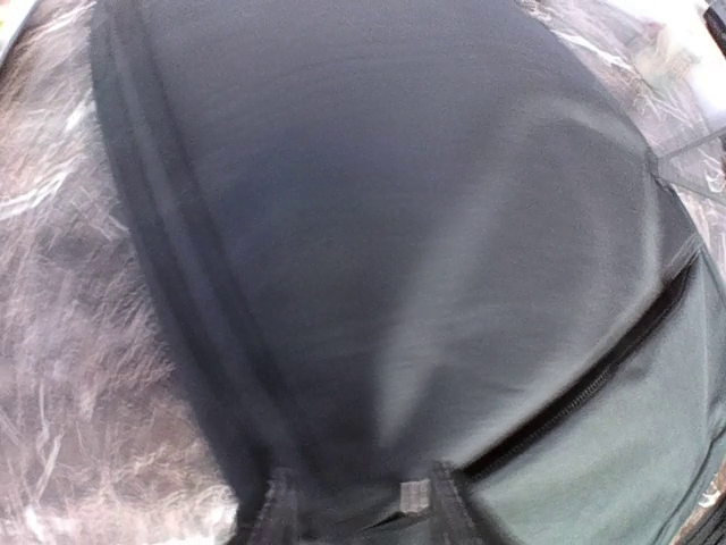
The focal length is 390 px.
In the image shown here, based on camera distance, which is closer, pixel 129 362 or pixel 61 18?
pixel 129 362

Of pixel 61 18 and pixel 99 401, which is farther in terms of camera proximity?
pixel 61 18

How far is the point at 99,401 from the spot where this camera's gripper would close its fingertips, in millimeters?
166

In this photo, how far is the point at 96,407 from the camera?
175mm

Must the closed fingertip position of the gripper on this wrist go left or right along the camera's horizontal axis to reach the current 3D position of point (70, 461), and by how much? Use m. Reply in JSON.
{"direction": "left", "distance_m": 0.163}

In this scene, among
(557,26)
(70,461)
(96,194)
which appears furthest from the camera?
(557,26)

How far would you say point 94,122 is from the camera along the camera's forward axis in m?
0.21

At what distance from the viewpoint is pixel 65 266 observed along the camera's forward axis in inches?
7.37

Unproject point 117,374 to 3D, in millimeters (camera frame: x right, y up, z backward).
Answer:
(-129, -55, -182)

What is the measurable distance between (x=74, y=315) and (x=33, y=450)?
3.46 inches

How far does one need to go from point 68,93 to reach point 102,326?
175 millimetres

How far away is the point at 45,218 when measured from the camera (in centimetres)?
18.9

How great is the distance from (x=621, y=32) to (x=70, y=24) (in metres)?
0.68

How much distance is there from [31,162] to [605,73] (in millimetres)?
562

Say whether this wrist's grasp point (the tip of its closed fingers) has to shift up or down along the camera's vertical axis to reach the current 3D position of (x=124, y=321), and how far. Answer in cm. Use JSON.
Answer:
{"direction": "up", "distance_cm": 2.7}

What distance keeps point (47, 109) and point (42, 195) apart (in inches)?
2.87

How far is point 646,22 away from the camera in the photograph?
1.493 ft

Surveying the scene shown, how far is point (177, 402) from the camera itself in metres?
0.19

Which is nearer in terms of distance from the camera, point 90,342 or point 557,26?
point 90,342

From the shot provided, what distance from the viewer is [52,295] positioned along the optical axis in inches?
7.15

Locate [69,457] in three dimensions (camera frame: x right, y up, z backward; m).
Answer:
(-0.161, -0.104, -0.163)

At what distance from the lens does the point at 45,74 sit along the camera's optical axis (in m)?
0.21

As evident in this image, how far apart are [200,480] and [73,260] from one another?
14.6 centimetres

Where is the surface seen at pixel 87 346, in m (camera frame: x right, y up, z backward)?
(-0.149, -0.041, -0.181)

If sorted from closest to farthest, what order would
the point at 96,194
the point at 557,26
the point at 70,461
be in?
1. the point at 70,461
2. the point at 96,194
3. the point at 557,26

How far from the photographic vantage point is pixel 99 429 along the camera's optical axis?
0.17 meters

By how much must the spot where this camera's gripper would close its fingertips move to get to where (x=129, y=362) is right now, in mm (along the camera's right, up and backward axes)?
(-125, 6, -93)
